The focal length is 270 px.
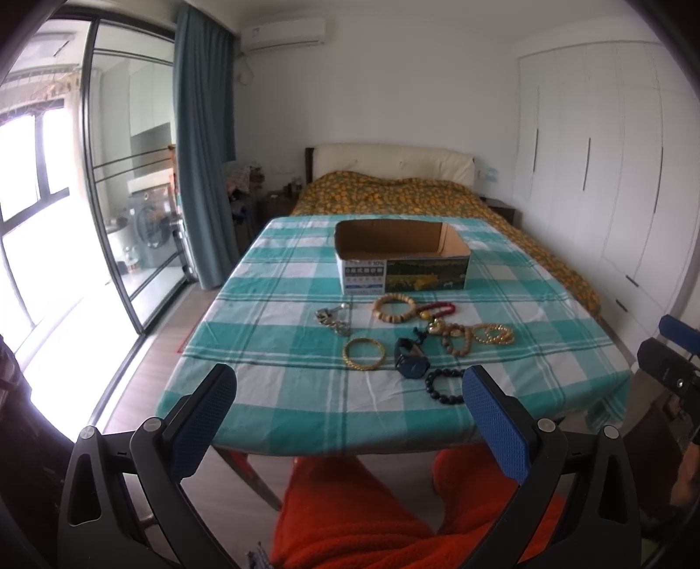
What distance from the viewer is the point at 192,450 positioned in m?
0.067

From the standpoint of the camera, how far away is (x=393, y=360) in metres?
0.406

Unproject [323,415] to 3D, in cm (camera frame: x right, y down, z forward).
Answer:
(-3.1, 16.1, 32.1)

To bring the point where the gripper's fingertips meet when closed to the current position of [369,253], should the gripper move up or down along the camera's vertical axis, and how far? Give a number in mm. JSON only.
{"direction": "up", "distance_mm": 132}

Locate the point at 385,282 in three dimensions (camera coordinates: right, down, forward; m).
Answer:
(0.077, -0.016, 0.545)

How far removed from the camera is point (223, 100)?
1.971 meters

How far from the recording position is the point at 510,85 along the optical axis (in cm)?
196.0

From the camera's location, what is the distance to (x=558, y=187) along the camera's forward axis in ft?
6.025

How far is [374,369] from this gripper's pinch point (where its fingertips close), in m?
0.275

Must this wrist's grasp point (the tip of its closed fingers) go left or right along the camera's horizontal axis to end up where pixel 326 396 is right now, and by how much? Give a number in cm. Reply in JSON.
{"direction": "left", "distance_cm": 2.9}

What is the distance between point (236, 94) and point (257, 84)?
261 mm

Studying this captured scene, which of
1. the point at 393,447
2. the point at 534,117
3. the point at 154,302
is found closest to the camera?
the point at 393,447

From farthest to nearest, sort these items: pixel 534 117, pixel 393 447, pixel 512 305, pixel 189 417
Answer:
pixel 534 117, pixel 512 305, pixel 393 447, pixel 189 417

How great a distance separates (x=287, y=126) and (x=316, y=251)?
2293 millimetres

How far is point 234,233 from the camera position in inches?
85.18

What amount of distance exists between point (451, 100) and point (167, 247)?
10.350 ft

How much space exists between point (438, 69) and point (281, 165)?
6.494ft

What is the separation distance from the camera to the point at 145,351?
1.376m

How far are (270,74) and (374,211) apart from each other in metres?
1.863

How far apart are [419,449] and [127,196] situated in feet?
10.261

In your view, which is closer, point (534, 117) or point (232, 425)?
point (232, 425)

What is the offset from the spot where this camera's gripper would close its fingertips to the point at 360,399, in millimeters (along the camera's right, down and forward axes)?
(18, 112, 212)

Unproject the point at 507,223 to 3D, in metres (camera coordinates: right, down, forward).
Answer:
(1.291, -0.535, 1.865)

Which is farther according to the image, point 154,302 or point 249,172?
point 249,172

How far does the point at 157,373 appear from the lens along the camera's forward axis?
1.247 m

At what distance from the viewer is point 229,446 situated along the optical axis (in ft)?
0.915

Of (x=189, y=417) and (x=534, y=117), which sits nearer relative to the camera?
(x=189, y=417)
